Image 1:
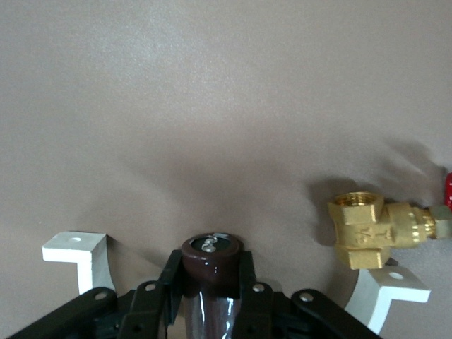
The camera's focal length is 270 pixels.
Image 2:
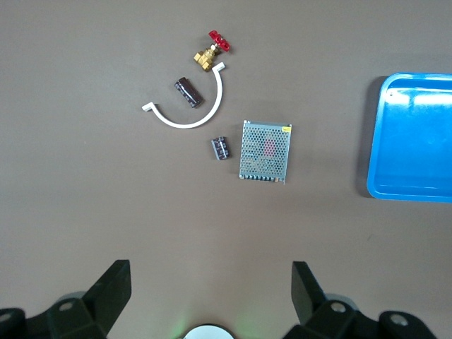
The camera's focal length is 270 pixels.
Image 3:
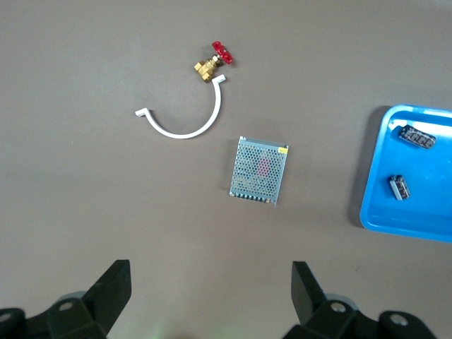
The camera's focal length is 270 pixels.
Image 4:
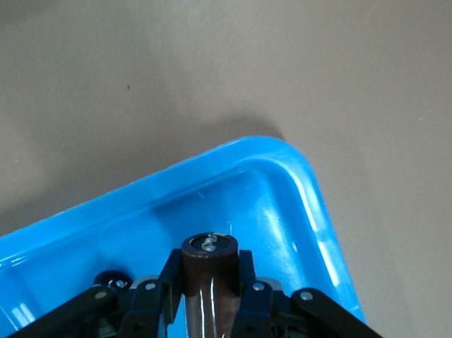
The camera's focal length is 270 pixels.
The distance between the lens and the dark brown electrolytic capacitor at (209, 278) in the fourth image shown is 0.129m.
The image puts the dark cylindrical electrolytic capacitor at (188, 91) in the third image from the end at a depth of 0.575m.
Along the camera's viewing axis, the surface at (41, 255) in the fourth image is 0.191m out.
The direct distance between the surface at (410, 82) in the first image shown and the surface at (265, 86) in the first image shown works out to 0.075m.
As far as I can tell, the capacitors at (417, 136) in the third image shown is 0.537m from the camera.
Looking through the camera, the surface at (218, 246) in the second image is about 0.666m away.
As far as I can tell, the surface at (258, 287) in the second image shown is 0.682m from the camera.
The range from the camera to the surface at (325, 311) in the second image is 0.102m.
